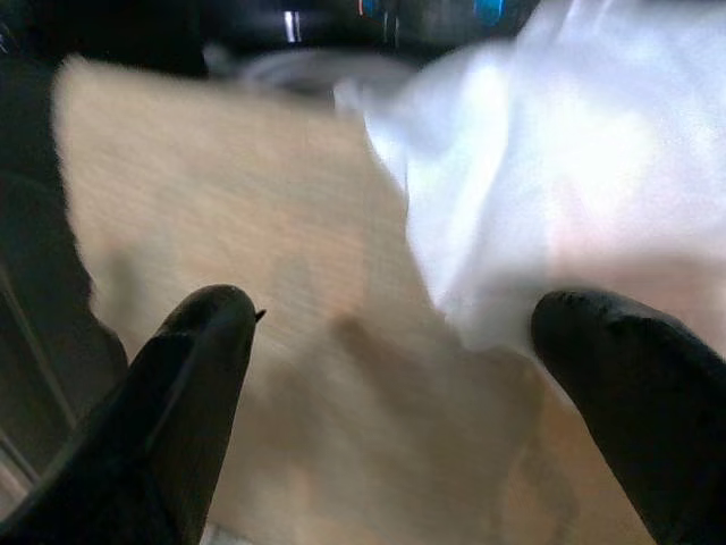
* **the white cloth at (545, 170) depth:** 11 cm
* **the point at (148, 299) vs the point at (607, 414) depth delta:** 11 cm
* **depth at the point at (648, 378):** 7 cm
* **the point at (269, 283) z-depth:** 17 cm
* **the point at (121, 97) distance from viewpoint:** 15 cm
